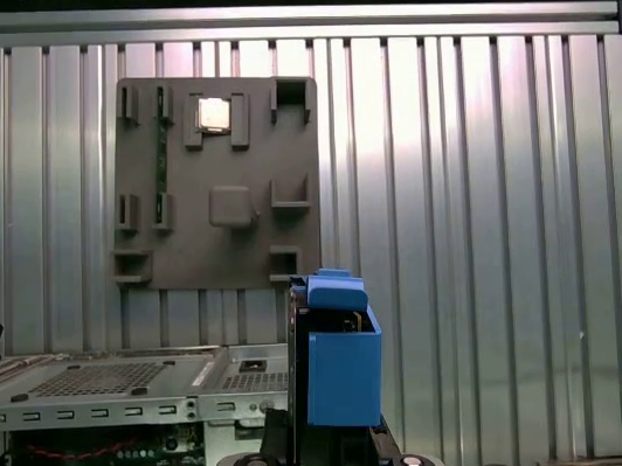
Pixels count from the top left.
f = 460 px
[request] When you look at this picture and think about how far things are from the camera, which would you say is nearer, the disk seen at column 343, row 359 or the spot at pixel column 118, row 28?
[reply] disk seen at column 343, row 359
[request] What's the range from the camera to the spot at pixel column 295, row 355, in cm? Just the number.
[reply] 13.2
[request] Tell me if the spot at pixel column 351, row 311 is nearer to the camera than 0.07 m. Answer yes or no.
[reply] no
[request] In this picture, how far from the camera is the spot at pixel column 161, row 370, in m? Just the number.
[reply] 0.365
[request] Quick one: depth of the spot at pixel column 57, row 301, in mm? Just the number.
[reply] 457
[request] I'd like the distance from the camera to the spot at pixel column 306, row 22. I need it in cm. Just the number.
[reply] 48.8
